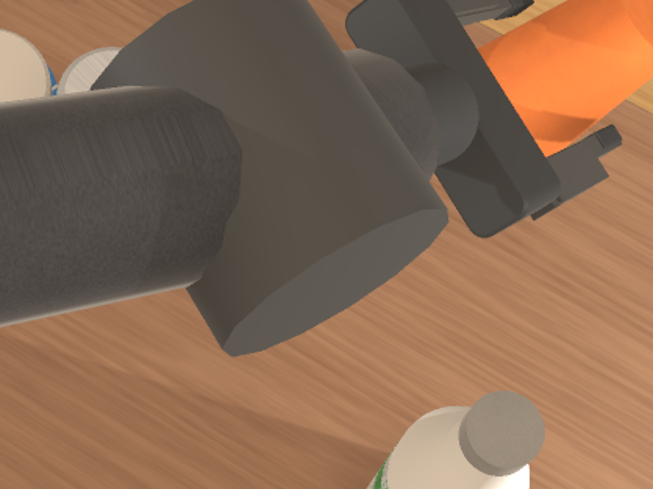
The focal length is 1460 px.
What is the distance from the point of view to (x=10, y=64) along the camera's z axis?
0.734 metres

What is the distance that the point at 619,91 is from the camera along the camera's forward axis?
2.403 feet

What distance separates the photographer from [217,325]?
464 millimetres

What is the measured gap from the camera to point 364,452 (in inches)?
31.12

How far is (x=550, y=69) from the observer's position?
2.390 ft

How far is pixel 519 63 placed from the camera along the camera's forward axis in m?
0.737

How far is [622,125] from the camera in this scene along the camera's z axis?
868 millimetres

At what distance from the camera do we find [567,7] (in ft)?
2.407
